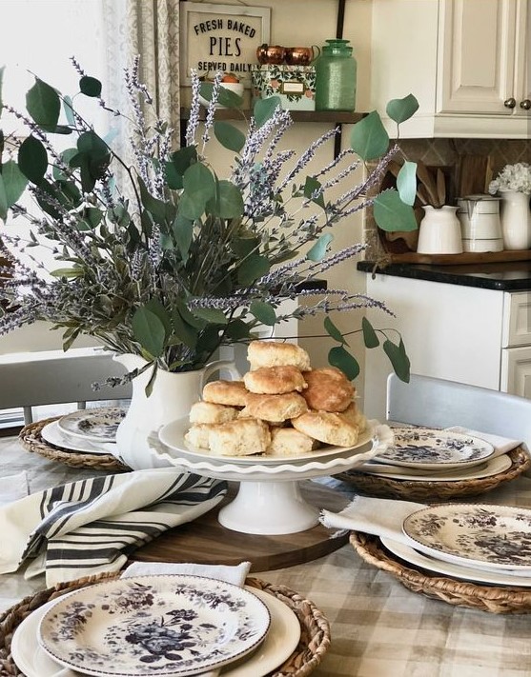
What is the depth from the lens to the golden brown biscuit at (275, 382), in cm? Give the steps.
Opposite edges: (244, 383), (304, 378)
Real size across the view ≈ 7.6 cm
Size in the image = √((304 - 244)² + (383 - 378)²) = 60 px
Focal length ≈ 990 px
Depth = focal length × real size / size in the image = 990 × 7.6 / 60 = 125.4 cm
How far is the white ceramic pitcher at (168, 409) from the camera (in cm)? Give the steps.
Opposite edges: (115, 361), (232, 361)
Real size across the view ≈ 16.7 cm
Size in the image = 232 - 115 = 117 px
Depth = focal length × real size / size in the image = 990 × 16.7 / 117 = 141.3 cm
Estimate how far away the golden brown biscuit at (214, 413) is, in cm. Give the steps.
Opposite edges: (189, 413), (238, 413)
Real size across the view ≈ 6.2 cm
Size in the image = 238 - 189 = 49 px
Depth = focal length × real size / size in the image = 990 × 6.2 / 49 = 125.3 cm
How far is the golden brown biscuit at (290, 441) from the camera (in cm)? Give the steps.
Opposite edges: (269, 446), (318, 445)
Real size across the view ≈ 6.0 cm
Size in the image = √((318 - 269)² + (446 - 445)²) = 49 px
Depth = focal length × real size / size in the image = 990 × 6.0 / 49 = 121.2 cm
